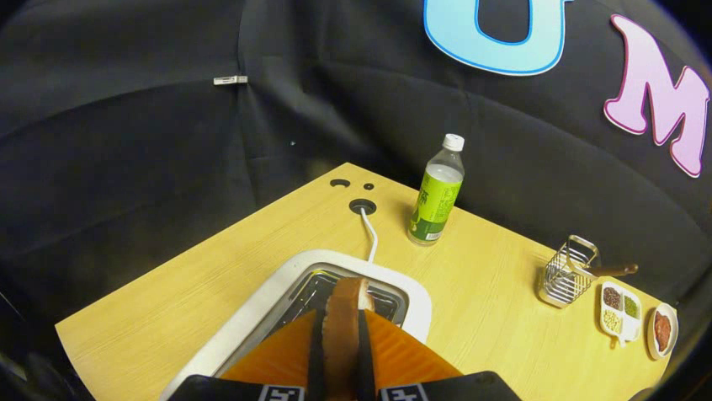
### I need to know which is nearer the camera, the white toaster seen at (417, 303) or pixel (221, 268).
white toaster seen at (417, 303)

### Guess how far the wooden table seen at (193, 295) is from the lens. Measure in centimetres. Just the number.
33.1

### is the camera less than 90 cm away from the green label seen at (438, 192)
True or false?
True

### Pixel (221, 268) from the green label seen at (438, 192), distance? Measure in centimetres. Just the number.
37.2

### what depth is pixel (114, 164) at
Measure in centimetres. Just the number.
45.4

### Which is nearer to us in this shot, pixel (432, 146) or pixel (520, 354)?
pixel (520, 354)

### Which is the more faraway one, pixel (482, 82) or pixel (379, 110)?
pixel (379, 110)

